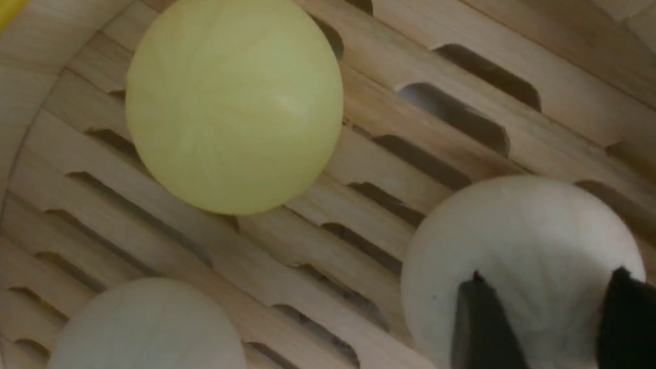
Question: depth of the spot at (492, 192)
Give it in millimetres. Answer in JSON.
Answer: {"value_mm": 126}

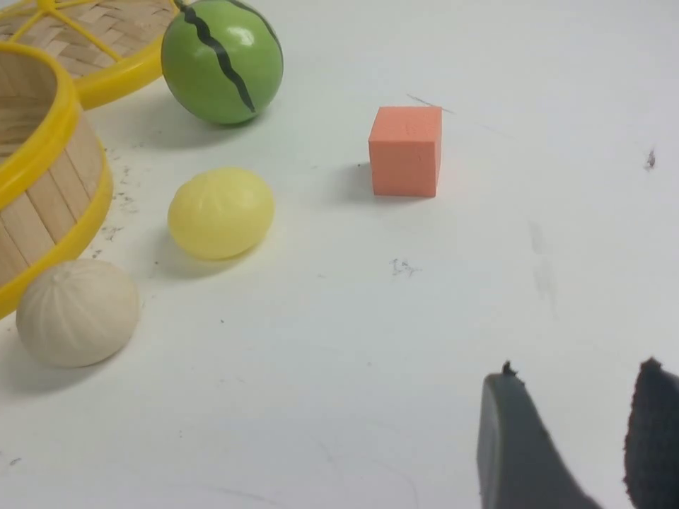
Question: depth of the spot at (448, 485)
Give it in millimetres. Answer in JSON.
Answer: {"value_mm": 222}

